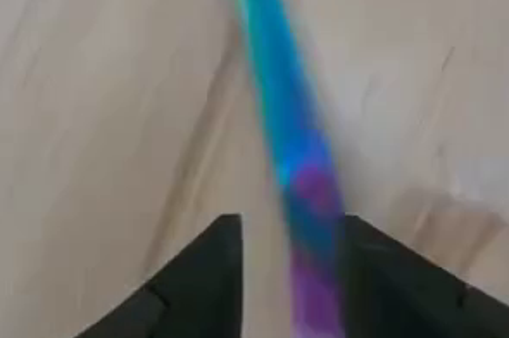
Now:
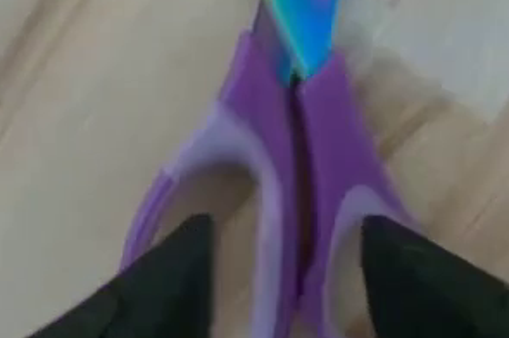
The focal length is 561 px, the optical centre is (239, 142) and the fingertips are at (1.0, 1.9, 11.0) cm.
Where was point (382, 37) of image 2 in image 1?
[436, 180]
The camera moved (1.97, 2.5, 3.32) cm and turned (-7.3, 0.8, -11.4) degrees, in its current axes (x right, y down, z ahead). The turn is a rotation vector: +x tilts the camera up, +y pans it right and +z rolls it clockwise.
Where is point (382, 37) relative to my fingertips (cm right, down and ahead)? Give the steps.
In image 1: (436, 180)
Lens distortion: small
Without the rotation = (436, 180) rotated by (7.3, -0.8, 11.4) degrees = (422, 146)
Parallax in y = 146 − 37 = 109 px
Pixels from centre = 146 − 142 = 4 px
Depth = (focal length × move down − pixels from centre × move ahead) ÷ parallax = (561 × 2.5 − 4 × 3.32) ÷ 109 = (1402.5 − 13.28) ÷ 109 = 1389.22 ÷ 109 = 12.7 cm
Right of the camera = (x − centre x) × depth ÷ focal length = (382 − 239) × 12.7 ÷ 561 = 3.2 cm
Down from the camera = (y − centre y) × depth ÷ focal length = (37 − 142) × 12.7 ÷ 561 = -2.4 cm
From the fingertips = (right, down, depth) − fingertips = (3.2, -2.4, 12.7) − (1.0, 1.9, 11.0) = (2.2, -4.3, 1.7) cm
Between the fingers? no
